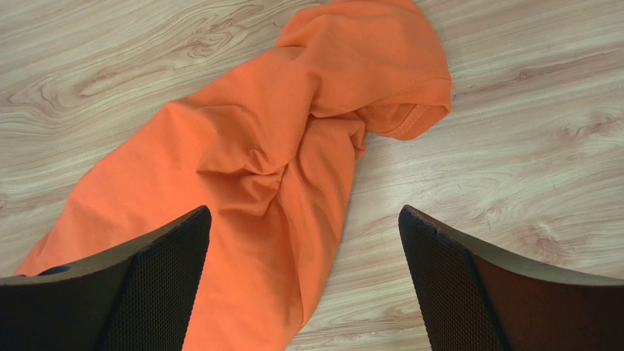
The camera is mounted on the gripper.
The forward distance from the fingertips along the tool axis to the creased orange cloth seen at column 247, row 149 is 10.4cm.
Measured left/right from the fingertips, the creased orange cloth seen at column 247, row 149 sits 5.1cm to the left.
